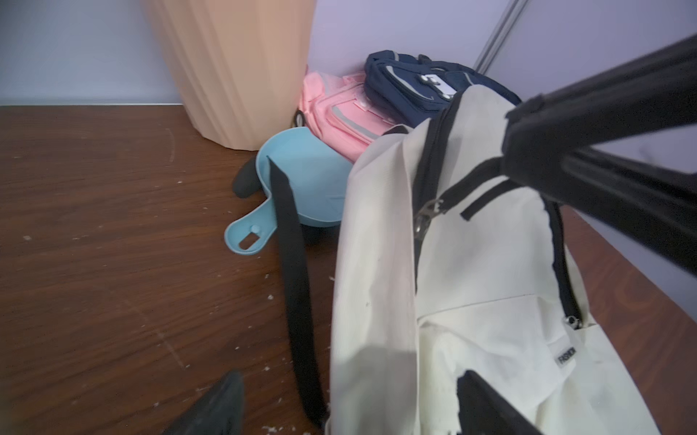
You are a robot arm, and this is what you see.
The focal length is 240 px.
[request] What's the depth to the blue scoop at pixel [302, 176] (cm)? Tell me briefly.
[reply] The blue scoop at pixel [302, 176] sits about 32.4 cm away.
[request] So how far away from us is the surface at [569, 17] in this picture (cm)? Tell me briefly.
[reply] Somewhere near 48.9 cm.
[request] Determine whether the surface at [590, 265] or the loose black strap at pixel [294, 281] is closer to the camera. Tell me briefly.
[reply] It's the loose black strap at pixel [294, 281].
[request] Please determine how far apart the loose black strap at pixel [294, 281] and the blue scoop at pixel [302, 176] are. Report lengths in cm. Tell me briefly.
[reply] Just about 13.4 cm.
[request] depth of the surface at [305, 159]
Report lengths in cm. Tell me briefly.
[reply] 33.5 cm or so.
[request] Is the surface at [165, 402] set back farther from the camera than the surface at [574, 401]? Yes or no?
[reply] No
